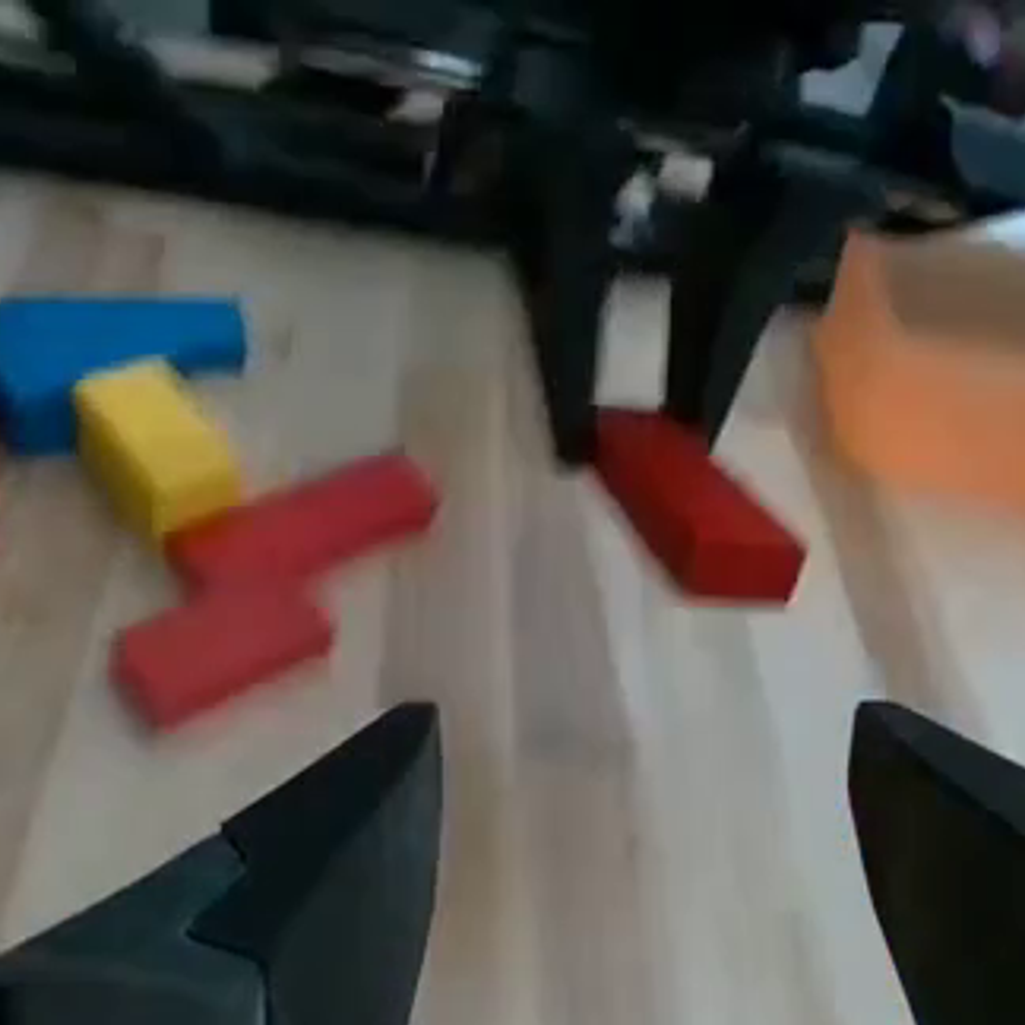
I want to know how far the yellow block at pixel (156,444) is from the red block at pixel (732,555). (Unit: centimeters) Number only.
21.0

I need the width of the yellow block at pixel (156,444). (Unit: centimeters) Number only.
4.3

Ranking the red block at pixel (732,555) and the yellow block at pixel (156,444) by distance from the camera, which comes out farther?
yellow block

